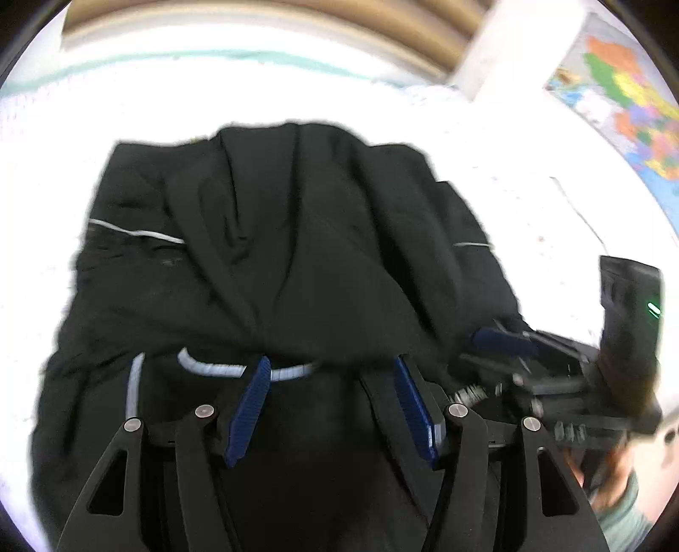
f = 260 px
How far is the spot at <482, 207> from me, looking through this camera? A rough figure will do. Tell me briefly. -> The camera is 510 mm from the spot at <482, 207>.
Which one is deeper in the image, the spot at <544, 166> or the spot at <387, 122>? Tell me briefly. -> The spot at <544, 166> is further.
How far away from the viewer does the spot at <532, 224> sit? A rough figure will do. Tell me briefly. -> I'd say 511 mm.
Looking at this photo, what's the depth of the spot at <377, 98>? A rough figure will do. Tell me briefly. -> Around 650 mm.
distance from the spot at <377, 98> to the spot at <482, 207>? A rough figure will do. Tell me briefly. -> My estimate is 475 mm.
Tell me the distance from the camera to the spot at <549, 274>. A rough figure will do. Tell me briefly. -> Depth: 461 mm.
